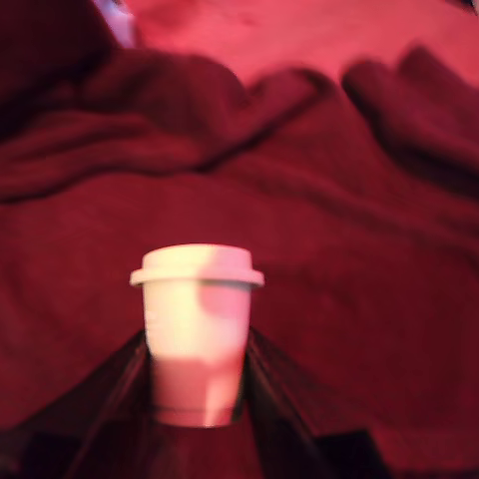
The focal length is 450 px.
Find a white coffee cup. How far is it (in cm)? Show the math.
Position in the image: (197, 284)
Edges: (196, 244), (196, 426)
Size in the image = 426 - 244 = 182 px
True size ≈ 4.2 cm
Depth = focal length × true size / size in the image = 450 × 4.2 / 182 = 10.4 cm
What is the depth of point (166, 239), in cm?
24.3
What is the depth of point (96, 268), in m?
0.229
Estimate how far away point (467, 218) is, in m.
0.257
